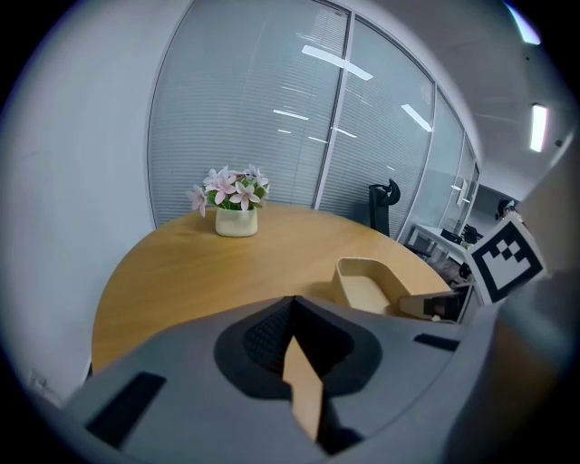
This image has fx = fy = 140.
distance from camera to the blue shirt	not found
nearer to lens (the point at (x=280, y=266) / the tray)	the tray
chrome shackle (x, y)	can't see any chrome shackle
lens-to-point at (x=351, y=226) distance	65.4 cm
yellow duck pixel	no yellow duck in view
